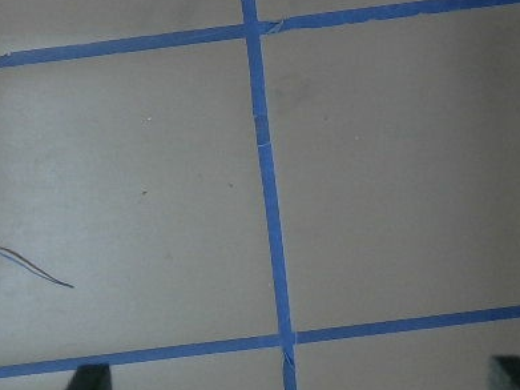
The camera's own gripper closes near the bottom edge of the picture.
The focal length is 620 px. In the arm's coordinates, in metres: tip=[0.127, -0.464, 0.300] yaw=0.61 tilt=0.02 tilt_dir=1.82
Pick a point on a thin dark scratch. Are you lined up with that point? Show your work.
Thin dark scratch: pixel (11, 252)
Where the gripper would land: (265, 188)
Error right in the picture ≈ -0.193 m
Error up in the picture ≈ -0.044 m
Picture right, in the arm's axes = (cos(yaw), sin(yaw)) = (cos(0.61), sin(0.61)) = (0.820, 0.573)
Picture up, in the arm's axes = (-sin(yaw), cos(yaw)) = (-0.573, 0.820)
Move = error right × picture right + error up × picture up = -0.193 × (0.820, 0.573) + (-0.044) × (-0.573, 0.820) = (-0.133, -0.147) m
Target = tip + move = (0.127, -0.464) + (-0.133, -0.147) = (-0.006, -0.611) m
Length of the move = √((-0.133)² + (-0.147)²) = 0.198 m
Lined up (within 0.02 m)? 0.198 ≥ 0.02, so no
